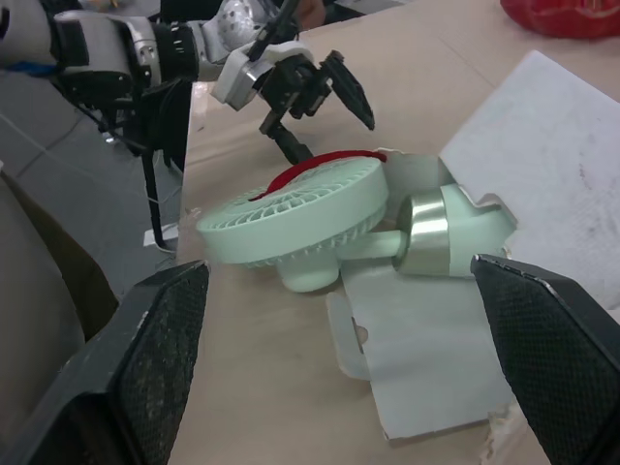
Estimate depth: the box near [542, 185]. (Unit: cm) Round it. I'd estimate 20 cm.
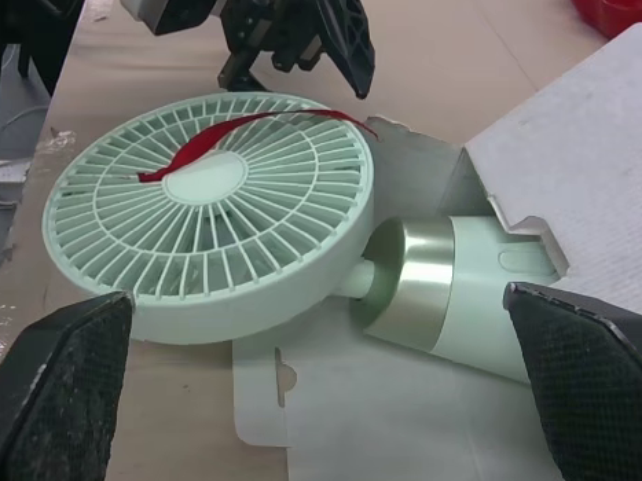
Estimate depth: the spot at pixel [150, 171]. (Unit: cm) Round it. I'd estimate 25 cm.
